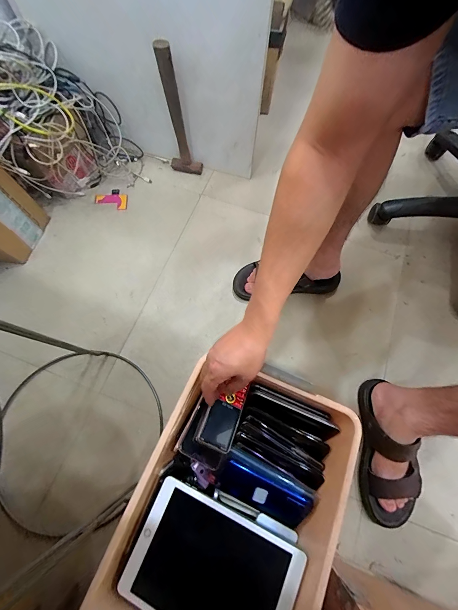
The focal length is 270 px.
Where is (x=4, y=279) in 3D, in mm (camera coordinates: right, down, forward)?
(-565, -64, 687)

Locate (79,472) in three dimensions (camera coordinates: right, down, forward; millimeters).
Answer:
(-295, 332, 540)

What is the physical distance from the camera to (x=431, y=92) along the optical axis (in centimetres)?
28.2

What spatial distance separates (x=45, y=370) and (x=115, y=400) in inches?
7.01

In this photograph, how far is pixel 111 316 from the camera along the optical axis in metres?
0.674

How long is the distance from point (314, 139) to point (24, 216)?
2.325 feet

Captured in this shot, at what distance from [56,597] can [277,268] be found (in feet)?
2.032

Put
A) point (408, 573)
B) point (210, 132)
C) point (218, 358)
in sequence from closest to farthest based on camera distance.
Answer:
1. point (218, 358)
2. point (408, 573)
3. point (210, 132)

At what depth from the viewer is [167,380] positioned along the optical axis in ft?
2.066

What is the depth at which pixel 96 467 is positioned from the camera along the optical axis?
54.8 cm

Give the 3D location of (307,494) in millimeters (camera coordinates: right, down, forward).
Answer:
(128, 309, 446)

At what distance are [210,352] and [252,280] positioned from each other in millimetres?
329

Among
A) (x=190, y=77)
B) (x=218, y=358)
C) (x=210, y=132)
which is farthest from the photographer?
(x=210, y=132)

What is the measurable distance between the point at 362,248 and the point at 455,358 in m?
0.351

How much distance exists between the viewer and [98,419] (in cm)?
58.5

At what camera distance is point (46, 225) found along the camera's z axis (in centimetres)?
74.0

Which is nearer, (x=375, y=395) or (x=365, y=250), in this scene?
(x=375, y=395)

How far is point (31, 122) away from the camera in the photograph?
1.987 ft

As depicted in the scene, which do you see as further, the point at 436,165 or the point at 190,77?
the point at 436,165

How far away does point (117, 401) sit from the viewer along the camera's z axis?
0.603m

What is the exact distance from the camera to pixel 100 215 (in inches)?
30.67

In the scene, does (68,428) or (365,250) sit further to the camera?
(365,250)

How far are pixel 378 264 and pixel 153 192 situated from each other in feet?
2.218
